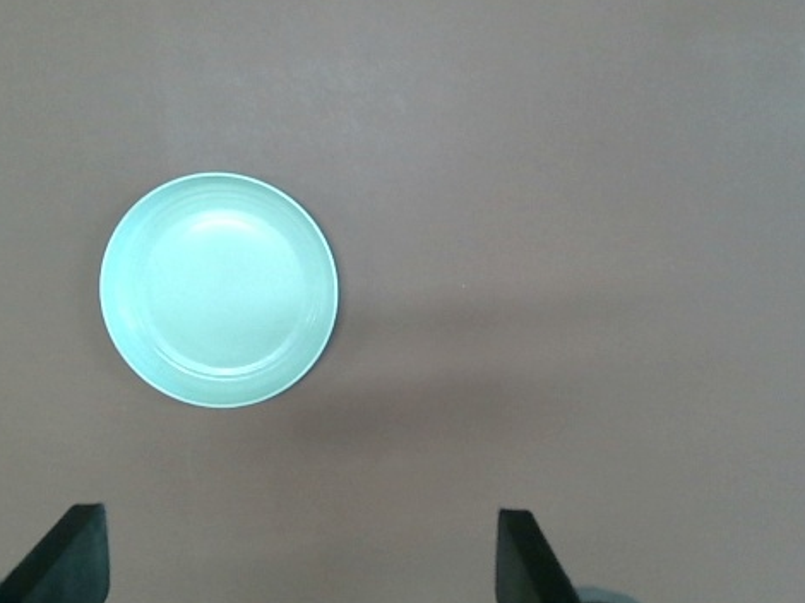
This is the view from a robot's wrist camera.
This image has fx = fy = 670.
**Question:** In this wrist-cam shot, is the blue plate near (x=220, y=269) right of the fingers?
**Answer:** No.

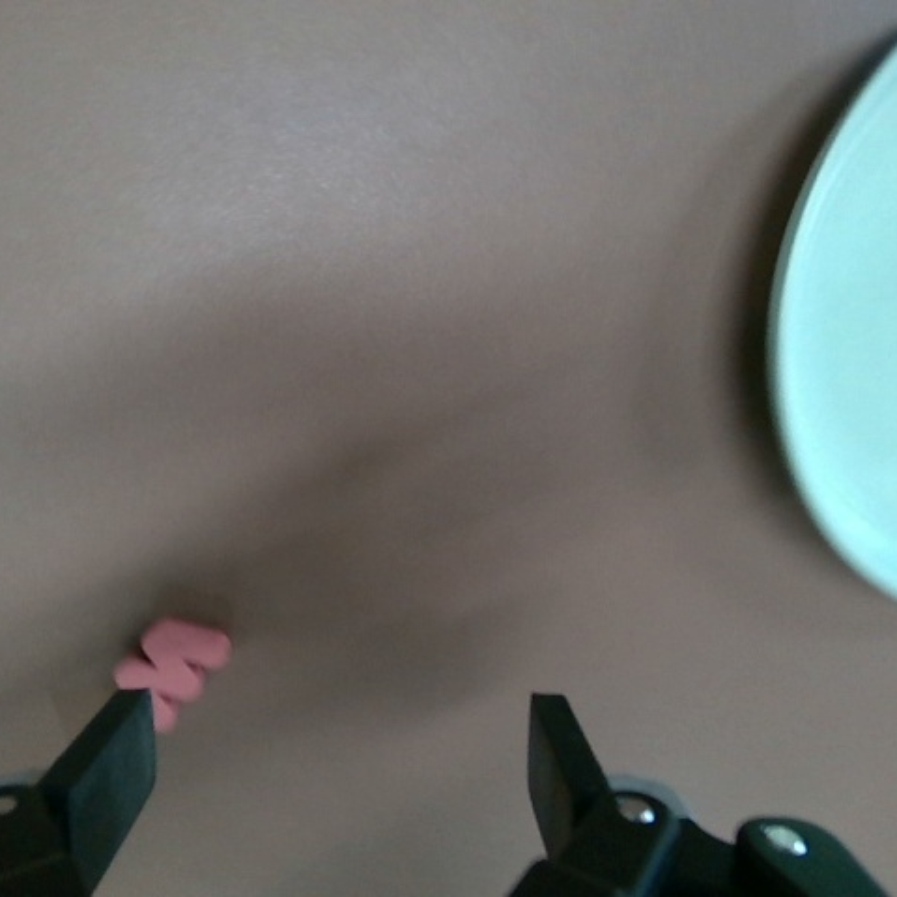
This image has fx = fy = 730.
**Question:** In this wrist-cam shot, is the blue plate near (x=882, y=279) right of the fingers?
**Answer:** Yes.

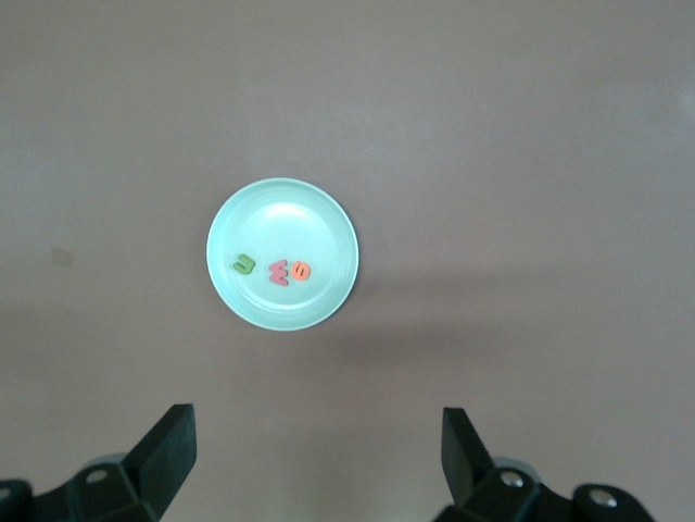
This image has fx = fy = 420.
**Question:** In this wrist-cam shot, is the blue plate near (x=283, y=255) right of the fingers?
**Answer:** No.

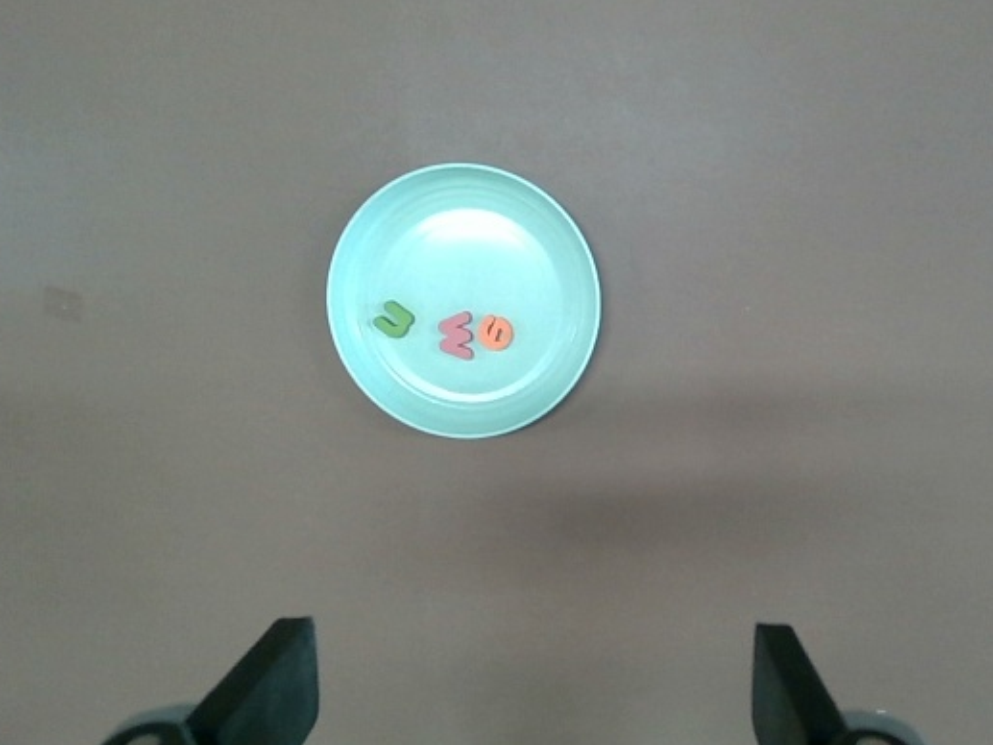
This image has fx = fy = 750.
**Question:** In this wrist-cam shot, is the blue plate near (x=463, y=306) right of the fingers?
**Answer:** No.

